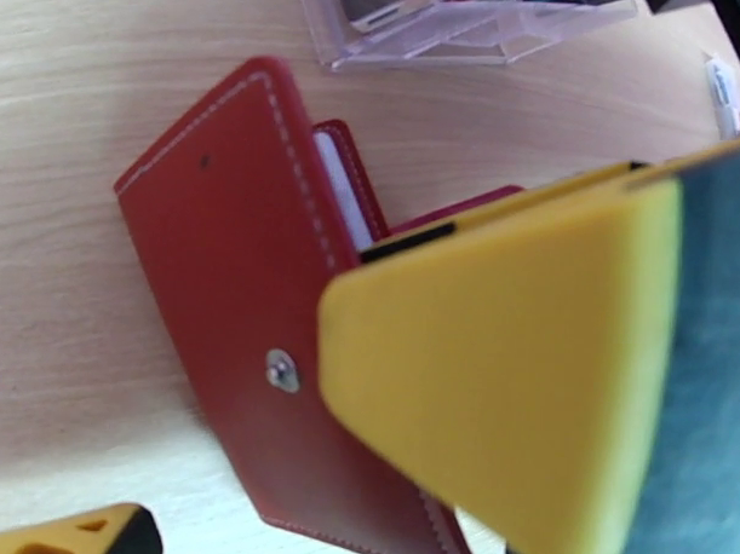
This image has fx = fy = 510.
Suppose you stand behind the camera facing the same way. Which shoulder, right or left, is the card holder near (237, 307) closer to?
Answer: Left.
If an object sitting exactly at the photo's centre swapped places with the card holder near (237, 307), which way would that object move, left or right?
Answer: Left.
